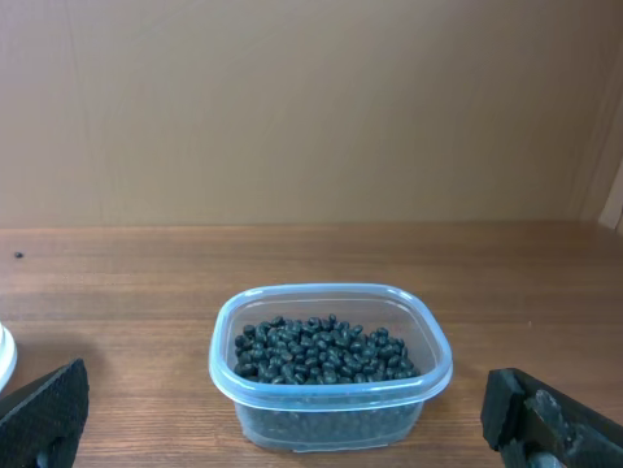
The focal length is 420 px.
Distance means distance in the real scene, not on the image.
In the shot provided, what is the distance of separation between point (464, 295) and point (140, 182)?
0.455 metres

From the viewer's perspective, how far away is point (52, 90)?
1.742 ft

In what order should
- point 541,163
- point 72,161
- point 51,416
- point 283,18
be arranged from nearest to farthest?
1. point 51,416
2. point 283,18
3. point 72,161
4. point 541,163

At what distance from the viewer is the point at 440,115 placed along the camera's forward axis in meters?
0.596

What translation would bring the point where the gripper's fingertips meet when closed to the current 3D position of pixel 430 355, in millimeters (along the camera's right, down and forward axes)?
(88, 51, 204)

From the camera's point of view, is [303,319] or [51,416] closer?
[51,416]

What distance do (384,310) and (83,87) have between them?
0.475m

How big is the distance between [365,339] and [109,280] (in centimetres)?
31.5

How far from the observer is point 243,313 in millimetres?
328

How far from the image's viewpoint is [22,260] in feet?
1.689

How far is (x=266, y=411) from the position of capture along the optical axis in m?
0.254

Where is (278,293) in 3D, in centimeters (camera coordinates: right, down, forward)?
(-2.7, 4.8, 34.2)

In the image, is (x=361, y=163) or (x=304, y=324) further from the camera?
(x=361, y=163)

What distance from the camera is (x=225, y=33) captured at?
52.4cm

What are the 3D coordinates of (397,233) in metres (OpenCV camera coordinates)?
(0.126, -0.001, 0.622)

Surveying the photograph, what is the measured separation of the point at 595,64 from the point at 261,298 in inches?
22.49

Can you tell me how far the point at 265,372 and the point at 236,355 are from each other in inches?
1.37

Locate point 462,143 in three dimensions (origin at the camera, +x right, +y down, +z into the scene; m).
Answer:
(0.218, -0.130, 0.617)

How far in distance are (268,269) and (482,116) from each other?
14.64 inches

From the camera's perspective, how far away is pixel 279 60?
545 mm

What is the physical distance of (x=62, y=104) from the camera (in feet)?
1.771

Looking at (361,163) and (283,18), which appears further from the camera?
(361,163)

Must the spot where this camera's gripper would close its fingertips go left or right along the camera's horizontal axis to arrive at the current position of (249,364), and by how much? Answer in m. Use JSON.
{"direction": "left", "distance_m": 0.039}

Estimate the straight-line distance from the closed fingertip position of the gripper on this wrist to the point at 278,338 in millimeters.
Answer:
229

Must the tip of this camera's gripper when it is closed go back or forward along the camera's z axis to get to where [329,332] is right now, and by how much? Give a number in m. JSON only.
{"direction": "forward", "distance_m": 0.238}

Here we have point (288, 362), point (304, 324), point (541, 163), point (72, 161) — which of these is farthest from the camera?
point (541, 163)

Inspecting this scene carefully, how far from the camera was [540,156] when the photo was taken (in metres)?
0.637
